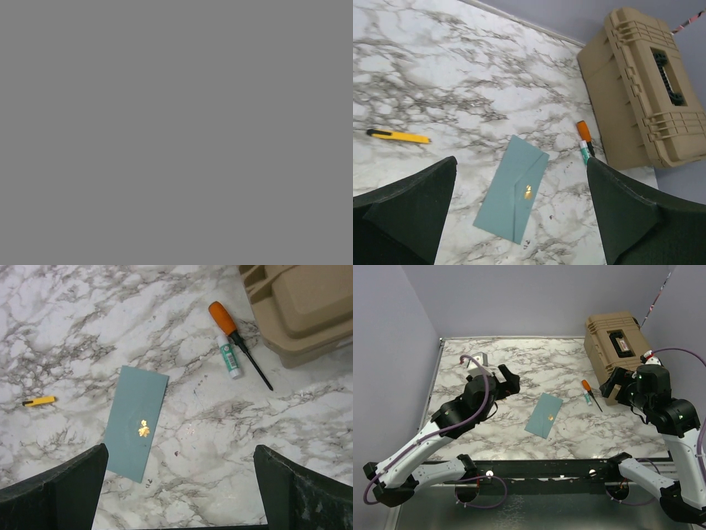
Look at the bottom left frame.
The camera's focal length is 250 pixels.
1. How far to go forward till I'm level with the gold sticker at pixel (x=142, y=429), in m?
0.228m.
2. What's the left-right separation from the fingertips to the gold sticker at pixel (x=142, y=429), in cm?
8.7cm to the left.
